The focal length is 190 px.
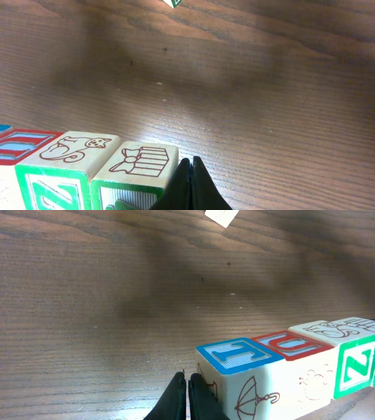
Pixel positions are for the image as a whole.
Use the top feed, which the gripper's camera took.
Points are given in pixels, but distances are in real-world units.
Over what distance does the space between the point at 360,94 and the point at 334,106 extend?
0.079 feet

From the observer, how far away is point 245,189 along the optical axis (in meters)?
0.178

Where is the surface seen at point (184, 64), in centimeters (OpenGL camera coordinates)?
(-0.2, 4.0, -19.0)

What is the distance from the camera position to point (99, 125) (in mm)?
198

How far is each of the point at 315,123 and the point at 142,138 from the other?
0.540 ft

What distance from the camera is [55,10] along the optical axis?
0.211 meters

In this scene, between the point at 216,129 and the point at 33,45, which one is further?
the point at 33,45

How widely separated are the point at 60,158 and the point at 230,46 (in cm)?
16.4

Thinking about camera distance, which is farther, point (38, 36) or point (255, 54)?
point (38, 36)

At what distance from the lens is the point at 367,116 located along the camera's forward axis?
0.551 ft

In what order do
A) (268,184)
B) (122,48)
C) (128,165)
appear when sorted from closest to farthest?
(128,165) < (268,184) < (122,48)

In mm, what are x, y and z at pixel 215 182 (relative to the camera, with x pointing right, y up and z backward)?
(28, -75, -181)

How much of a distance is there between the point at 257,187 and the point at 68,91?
21.6cm

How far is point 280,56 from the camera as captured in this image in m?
0.180

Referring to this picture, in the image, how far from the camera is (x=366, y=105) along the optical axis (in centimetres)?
16.9

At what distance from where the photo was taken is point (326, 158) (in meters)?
0.170

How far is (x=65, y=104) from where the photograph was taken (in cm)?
20.4
